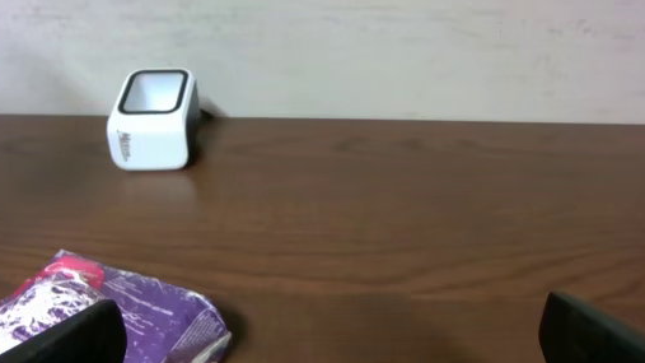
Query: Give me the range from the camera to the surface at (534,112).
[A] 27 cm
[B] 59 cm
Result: [B]
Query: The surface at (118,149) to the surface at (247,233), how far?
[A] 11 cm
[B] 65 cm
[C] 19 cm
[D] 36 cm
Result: [C]
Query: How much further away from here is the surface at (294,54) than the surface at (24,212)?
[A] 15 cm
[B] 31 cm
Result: [A]
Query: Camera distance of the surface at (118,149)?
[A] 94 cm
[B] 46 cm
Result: [B]
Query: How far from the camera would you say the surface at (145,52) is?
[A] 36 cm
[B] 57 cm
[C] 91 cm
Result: [B]
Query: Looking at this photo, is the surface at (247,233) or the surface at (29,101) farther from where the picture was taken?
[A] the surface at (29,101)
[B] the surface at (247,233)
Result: [A]
